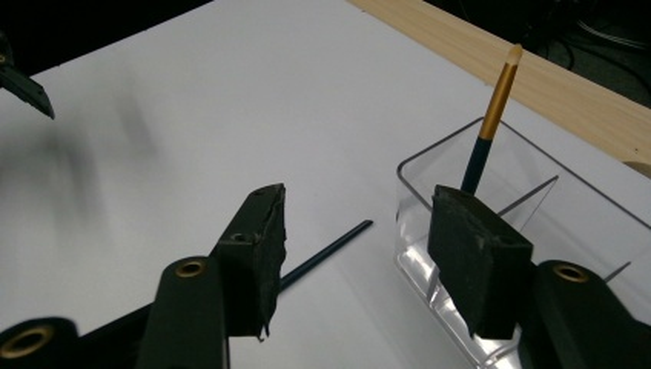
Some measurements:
> camera-to-point at (135, 139) minus camera-to-point at (485, 294)? Answer in a sentence.
It's 29 cm farther away.
> In this photo, does the point at (444, 106) lie less than 50 cm from the point the shot was taken from? Answer yes or no.
Yes.
> Estimate the distance between the camera and the point at (516, 20). Tell me briefly.
About 126 cm.
> i need the depth for the point at (95, 242)
Tell me briefly.
Somewhere near 29 cm.
> In this picture, how far from the camera is the point at (422, 279)? Answer in a sentence.
The depth is 21 cm.
> Would the point at (92, 137) be more than 50 cm from the camera in this shot? Answer yes or no.
No.
